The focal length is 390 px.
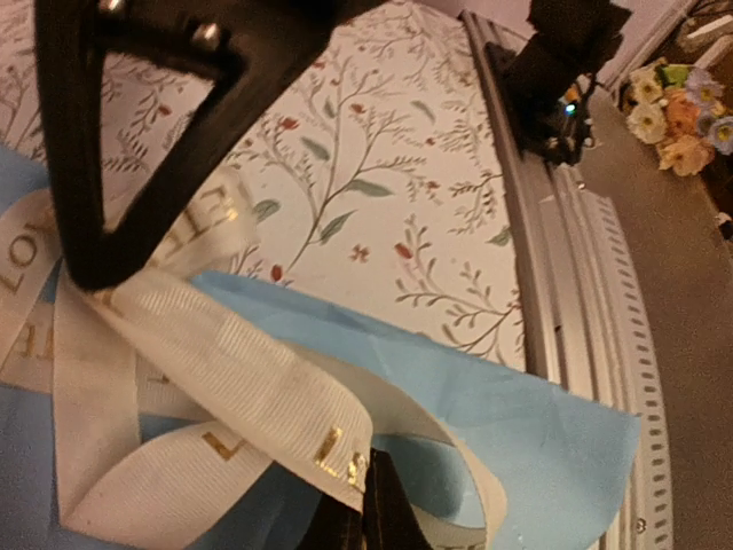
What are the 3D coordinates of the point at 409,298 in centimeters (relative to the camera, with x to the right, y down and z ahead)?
(2.4, 1.5, 19.7)

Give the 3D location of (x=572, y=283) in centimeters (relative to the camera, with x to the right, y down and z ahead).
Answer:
(14.5, 1.0, 24.5)

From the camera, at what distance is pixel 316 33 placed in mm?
69

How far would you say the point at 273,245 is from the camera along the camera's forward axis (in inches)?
7.31

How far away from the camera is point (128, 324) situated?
77mm

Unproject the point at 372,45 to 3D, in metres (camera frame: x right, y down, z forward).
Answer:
(0.009, -0.205, 0.318)

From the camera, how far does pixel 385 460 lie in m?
0.084

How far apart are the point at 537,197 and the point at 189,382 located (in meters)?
0.279

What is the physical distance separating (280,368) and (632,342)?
0.892ft

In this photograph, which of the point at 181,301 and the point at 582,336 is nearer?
the point at 181,301

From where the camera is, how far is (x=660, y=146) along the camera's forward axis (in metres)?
0.452

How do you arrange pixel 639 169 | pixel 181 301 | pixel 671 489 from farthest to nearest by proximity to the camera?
pixel 639 169 → pixel 671 489 → pixel 181 301

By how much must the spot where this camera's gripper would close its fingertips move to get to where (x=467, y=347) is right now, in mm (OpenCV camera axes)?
(54, -12, 100)

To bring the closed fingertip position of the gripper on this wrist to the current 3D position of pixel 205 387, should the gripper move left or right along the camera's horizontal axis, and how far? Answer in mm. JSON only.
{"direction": "left", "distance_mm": 33}

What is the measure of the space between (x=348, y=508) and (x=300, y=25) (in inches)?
3.76

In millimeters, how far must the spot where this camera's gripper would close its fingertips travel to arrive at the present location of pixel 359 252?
123

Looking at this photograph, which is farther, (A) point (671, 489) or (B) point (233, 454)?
(A) point (671, 489)

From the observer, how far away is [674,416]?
0.219 meters

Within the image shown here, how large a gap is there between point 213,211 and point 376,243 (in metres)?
0.123

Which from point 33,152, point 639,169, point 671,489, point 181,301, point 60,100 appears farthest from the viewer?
point 639,169

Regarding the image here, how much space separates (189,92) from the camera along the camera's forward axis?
219 millimetres

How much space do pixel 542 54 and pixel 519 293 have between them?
0.808ft

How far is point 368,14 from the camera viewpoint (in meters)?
0.355

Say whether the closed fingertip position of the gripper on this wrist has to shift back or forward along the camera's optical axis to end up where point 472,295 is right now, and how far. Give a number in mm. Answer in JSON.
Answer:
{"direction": "forward", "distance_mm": 118}

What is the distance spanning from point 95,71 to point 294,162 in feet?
0.501

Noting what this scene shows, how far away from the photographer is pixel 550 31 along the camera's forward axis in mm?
282

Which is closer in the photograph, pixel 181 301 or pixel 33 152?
pixel 181 301
